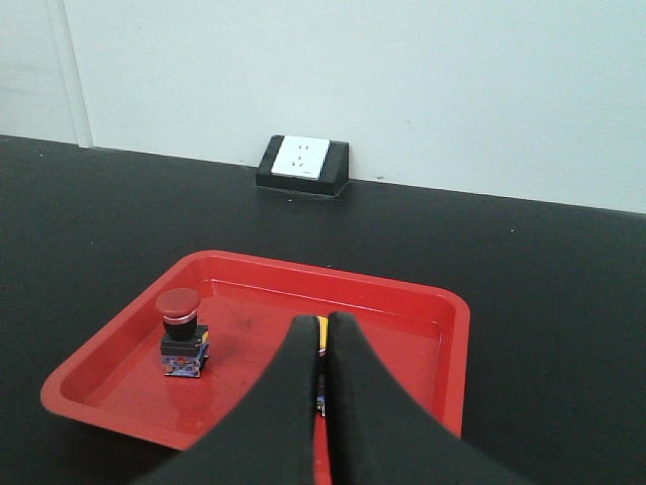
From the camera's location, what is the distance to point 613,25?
699 mm

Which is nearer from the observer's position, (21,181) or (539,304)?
(539,304)

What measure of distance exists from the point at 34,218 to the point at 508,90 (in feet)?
2.48

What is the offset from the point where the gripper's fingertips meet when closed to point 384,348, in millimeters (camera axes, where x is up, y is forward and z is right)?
(-92, 378, 63)

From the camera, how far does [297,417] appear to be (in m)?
0.07

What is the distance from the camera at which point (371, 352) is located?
0.10m

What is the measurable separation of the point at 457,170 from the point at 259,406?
32.66 inches

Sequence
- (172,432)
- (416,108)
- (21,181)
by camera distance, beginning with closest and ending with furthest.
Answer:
(172,432)
(416,108)
(21,181)

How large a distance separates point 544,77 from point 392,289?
1.465 ft

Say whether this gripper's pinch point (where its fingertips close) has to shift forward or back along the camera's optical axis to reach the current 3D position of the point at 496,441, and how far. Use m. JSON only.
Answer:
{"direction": "forward", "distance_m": 0.283}

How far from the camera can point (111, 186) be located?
0.88 m

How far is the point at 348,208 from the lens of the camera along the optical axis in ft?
2.64

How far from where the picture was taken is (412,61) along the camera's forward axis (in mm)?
803

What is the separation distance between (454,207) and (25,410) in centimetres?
63.5

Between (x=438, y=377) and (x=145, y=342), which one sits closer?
(x=438, y=377)

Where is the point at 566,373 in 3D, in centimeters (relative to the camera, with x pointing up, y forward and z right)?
(-13.9, 47.2, 23.2)

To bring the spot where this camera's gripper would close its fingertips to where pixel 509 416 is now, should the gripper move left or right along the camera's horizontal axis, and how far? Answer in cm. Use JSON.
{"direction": "right", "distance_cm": 16.0}

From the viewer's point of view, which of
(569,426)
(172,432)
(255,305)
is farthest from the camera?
(255,305)

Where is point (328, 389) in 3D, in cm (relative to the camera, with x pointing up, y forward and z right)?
(-3.6, 10.9, 0.2)

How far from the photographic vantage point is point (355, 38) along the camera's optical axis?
815mm

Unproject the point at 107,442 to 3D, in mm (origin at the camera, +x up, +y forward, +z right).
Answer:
(-173, 400, -170)

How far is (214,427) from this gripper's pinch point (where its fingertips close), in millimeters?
51

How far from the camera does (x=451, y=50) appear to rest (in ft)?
2.55

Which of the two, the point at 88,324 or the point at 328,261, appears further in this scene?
the point at 328,261

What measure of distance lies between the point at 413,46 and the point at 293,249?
38.2 cm

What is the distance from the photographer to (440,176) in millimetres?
874

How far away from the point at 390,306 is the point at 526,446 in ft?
0.63
